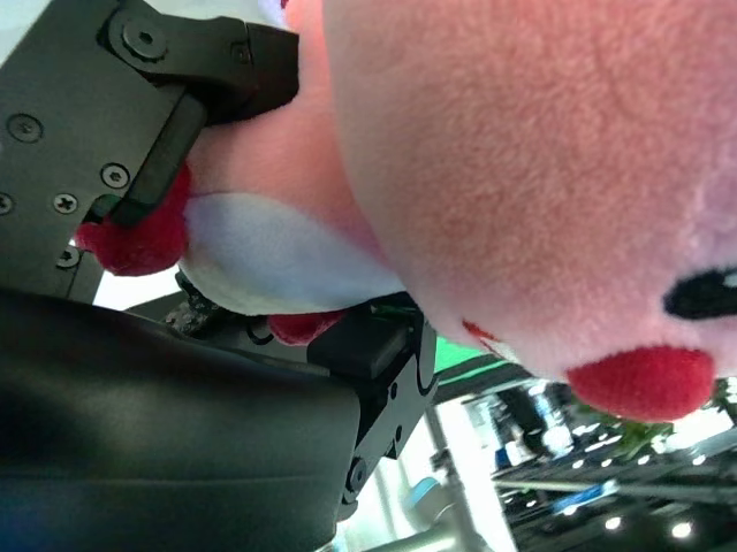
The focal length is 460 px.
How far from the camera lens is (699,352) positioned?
0.308 ft

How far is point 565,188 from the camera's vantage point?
0.288ft

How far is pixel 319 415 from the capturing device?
7.8 cm

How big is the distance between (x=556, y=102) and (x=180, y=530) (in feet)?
0.299

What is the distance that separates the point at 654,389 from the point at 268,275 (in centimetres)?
8.4

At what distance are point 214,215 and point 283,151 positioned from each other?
0.057ft

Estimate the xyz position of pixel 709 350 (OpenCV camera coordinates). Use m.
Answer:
(0.070, 0.015, 0.093)

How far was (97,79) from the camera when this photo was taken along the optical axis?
6.0 cm

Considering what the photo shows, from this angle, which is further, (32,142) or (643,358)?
(643,358)

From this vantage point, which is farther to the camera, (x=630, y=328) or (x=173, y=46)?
(x=630, y=328)

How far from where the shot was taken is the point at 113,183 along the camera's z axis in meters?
0.063

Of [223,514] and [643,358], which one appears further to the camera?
[643,358]

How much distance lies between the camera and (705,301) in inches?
3.40

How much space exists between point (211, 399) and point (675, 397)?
9.3cm

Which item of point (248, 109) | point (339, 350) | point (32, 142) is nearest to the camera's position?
point (32, 142)

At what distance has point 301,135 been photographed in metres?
0.080

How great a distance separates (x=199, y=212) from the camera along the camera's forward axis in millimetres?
83

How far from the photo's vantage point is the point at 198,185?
0.270ft

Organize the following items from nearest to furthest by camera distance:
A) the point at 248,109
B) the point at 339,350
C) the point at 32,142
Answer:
the point at 32,142 < the point at 248,109 < the point at 339,350

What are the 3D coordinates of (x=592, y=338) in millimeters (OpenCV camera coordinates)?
(48, 13, 98)

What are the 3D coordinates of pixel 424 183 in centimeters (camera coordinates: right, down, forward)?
(1.1, -2.1, 9.9)

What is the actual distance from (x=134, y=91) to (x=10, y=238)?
25 mm
